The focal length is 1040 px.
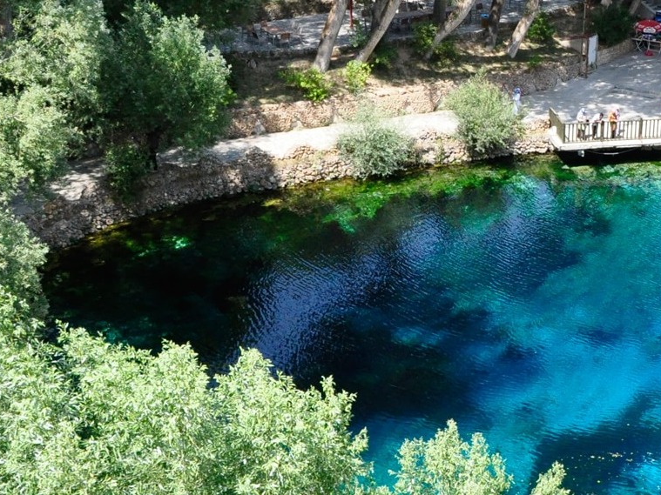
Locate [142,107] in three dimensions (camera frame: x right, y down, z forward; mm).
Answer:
(-6451, -4808, 35596)

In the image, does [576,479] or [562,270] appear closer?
[576,479]

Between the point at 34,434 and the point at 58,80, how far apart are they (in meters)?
17.9

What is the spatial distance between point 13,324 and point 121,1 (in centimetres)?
1999

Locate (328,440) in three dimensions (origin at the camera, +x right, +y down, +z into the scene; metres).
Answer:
(-0.03, 3.07, 16.50)

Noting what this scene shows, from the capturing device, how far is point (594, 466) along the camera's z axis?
2529 centimetres

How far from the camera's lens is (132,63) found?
35.3 meters

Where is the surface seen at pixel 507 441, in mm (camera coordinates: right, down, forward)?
(4495, 4938, 26389)

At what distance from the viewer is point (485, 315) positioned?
1251 inches

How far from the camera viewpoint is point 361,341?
101 feet

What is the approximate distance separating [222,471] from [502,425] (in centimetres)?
1300

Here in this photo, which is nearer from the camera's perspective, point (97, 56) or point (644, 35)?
point (97, 56)

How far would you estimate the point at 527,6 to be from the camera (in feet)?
150

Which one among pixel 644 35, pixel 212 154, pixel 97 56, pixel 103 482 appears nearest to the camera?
pixel 103 482

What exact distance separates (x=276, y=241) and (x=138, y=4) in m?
9.37

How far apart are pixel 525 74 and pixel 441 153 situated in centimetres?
697

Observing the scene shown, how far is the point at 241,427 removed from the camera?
52.1 ft

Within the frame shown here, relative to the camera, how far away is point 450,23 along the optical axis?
43.7 metres

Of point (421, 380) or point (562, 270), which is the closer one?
point (421, 380)

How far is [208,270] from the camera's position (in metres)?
34.8

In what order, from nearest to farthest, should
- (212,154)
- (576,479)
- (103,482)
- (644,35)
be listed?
(103,482) < (576,479) < (212,154) < (644,35)

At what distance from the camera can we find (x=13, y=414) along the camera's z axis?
633 inches

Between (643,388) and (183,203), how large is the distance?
18.7 m
